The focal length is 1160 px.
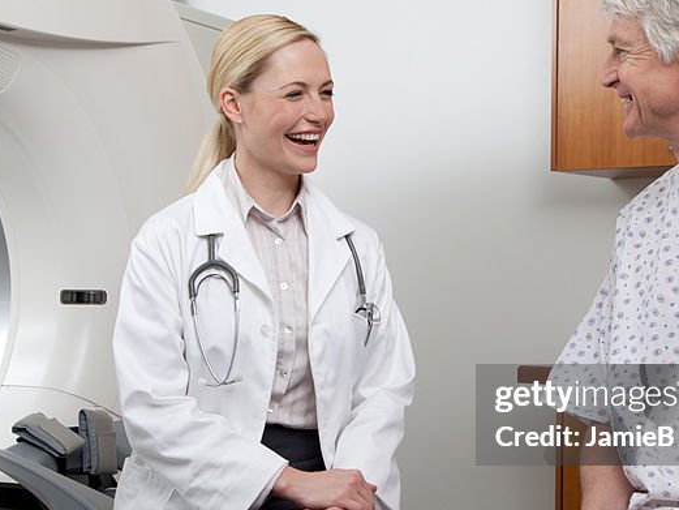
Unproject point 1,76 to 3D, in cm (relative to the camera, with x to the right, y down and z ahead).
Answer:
(-63, -33, 217)

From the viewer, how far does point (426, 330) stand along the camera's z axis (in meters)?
3.39

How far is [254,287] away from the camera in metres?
1.80

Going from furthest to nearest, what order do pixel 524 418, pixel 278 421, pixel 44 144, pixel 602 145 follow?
pixel 524 418 → pixel 602 145 → pixel 44 144 → pixel 278 421

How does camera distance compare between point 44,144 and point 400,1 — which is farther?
point 400,1

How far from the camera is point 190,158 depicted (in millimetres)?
2496

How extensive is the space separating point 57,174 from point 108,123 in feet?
0.47

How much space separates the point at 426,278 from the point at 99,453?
1514mm

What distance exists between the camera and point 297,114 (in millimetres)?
1874

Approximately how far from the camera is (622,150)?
2.73 m

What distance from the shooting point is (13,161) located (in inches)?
91.6

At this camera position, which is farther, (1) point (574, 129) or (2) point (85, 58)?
(1) point (574, 129)

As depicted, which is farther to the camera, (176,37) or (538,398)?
(538,398)

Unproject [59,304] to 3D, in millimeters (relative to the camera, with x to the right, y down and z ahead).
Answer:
(-570, 101, 2369)

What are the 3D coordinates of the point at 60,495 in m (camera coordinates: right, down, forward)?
(-0.47, 0.40, 1.94)

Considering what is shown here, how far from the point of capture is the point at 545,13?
125 inches

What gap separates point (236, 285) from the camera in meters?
1.78

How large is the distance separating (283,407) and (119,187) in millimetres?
732

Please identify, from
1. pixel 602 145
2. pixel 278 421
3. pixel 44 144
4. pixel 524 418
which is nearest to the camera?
pixel 278 421

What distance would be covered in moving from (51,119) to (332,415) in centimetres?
88

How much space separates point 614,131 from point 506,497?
1100 millimetres

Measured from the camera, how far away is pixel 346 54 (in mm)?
3522

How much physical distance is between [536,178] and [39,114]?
1.47 metres
